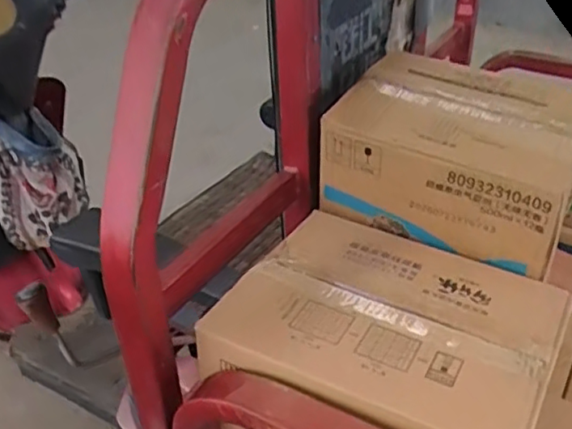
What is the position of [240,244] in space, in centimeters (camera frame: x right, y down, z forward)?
(-5.1, 3.4, 70.2)

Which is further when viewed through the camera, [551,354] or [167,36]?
[551,354]

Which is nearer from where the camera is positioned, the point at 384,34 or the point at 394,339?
the point at 394,339

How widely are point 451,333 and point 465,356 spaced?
1.21 inches

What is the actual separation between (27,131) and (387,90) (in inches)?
36.91

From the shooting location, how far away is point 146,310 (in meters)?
0.553

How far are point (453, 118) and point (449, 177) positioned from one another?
2.94 inches

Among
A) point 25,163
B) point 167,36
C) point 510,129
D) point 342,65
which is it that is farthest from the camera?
point 25,163

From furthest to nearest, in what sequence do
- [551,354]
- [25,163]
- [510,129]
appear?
1. [25,163]
2. [510,129]
3. [551,354]

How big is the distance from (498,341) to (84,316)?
132.5 cm

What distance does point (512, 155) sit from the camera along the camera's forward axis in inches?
24.79

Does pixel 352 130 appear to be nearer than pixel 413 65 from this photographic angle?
Yes

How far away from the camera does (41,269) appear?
5.173 feet

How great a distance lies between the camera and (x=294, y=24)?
66.1 cm

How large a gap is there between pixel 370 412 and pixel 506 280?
0.737 ft

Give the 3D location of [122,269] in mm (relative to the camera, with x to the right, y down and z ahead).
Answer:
(-137, 46, 529)

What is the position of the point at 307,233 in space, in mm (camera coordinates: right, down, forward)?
(25, 22, 713)

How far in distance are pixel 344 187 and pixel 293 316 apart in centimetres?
19.0

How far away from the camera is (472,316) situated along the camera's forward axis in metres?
0.596

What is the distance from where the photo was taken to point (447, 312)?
23.60 inches

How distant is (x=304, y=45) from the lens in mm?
683

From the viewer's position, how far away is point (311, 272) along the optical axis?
0.647 m

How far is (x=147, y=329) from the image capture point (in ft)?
1.841
